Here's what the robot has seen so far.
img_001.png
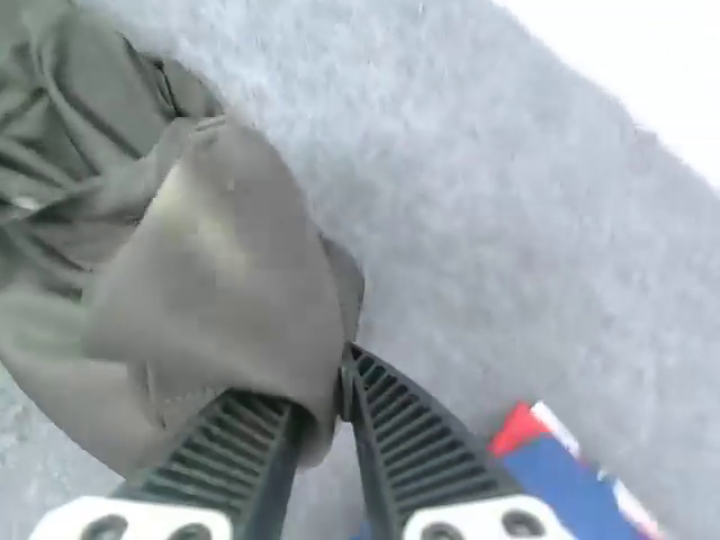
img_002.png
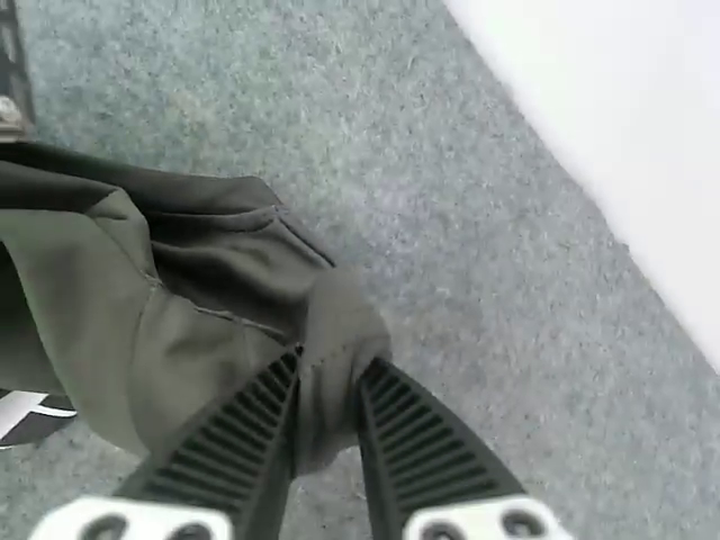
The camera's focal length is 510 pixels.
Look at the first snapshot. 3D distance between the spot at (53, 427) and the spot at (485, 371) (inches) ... 9.9
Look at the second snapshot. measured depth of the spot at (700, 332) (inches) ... 14.9
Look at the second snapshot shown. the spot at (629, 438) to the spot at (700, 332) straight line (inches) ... 3.9
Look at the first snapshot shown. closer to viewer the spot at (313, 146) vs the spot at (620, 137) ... spot at (313, 146)
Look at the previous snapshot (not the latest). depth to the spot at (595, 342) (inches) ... 14.2
